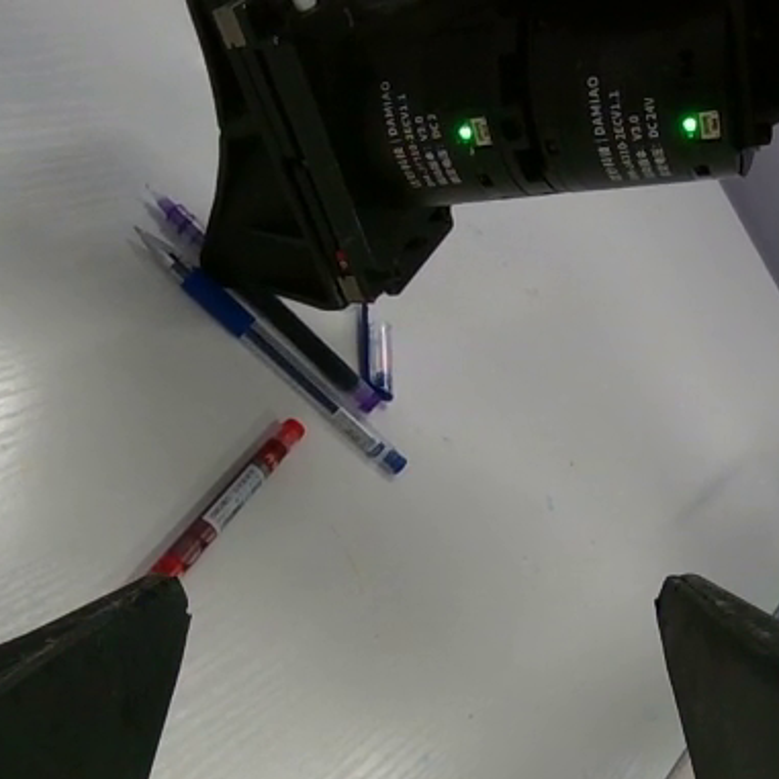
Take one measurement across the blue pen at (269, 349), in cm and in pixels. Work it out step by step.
True size ~ 13.7 cm
Edges: (137, 228), (401, 469)
Size in the image = sqrt((401 - 137)**2 + (469 - 228)**2) = 357 px
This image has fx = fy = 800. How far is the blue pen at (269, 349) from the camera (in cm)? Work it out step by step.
Depth = focal length * true size / size in the image = 800 * 13.7 / 357 = 30.7 cm
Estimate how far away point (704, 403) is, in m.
0.514
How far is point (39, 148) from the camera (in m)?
0.287
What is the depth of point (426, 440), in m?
0.357
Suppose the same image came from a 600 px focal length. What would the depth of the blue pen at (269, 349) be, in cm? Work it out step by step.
Depth = focal length * true size / size in the image = 600 * 13.7 / 357 = 23.0 cm
